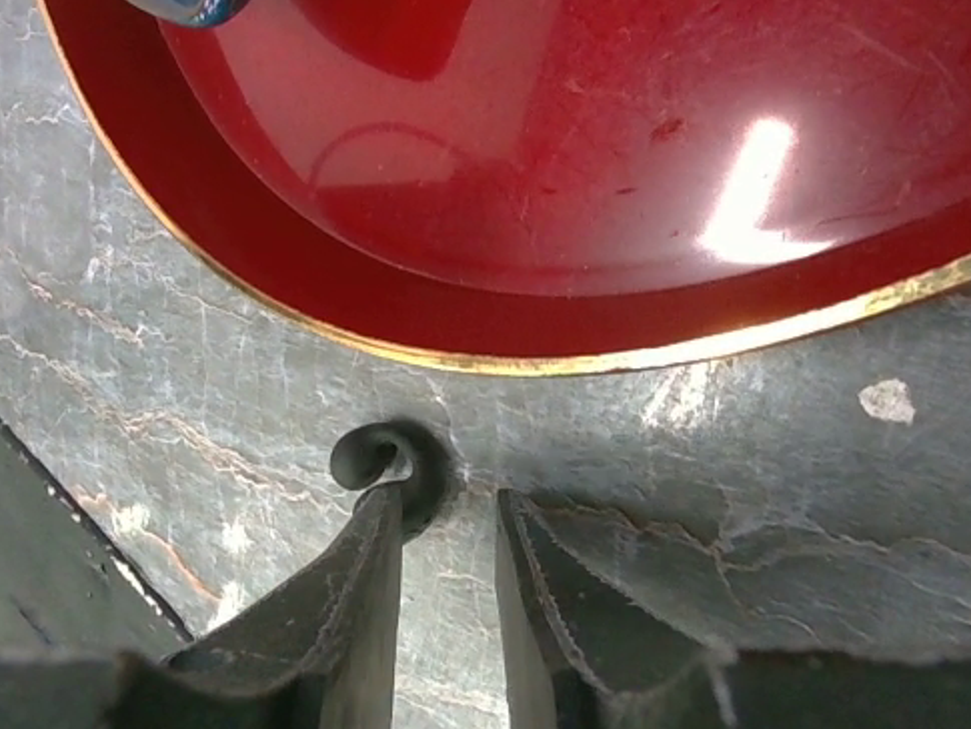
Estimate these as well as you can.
(1) find the forward offset of the red plate @ <501, 145> from the fingertips along the gripper's axis
1. 0.044 meters
2. 0.021 meters
Solution: 1. 0.044 meters
(2) sideways move needed to align with the red plate @ <501, 145>?
Solution: 0.009 meters to the right
